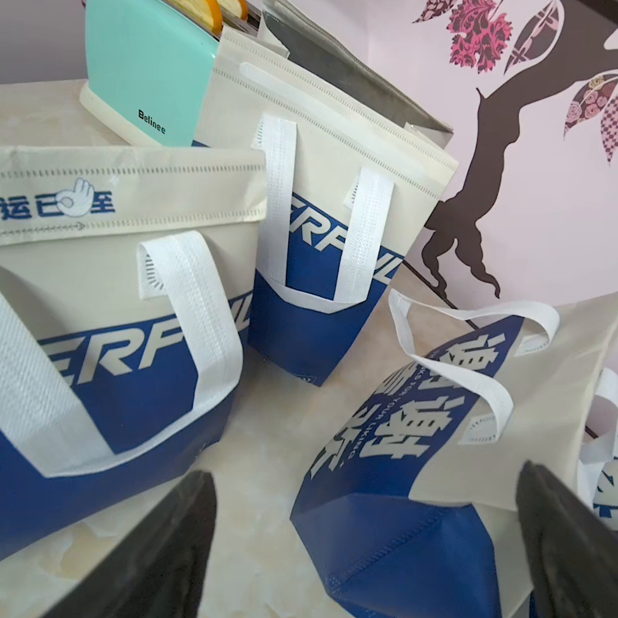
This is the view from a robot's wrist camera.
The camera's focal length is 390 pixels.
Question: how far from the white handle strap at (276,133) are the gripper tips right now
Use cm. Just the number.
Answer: 25.4

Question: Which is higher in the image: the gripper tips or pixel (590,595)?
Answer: the gripper tips

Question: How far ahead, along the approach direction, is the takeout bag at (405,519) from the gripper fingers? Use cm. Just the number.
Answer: 9.2

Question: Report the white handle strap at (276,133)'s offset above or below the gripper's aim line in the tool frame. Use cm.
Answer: up 4.0

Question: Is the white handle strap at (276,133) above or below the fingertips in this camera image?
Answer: above

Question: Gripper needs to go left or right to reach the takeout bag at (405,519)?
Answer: right

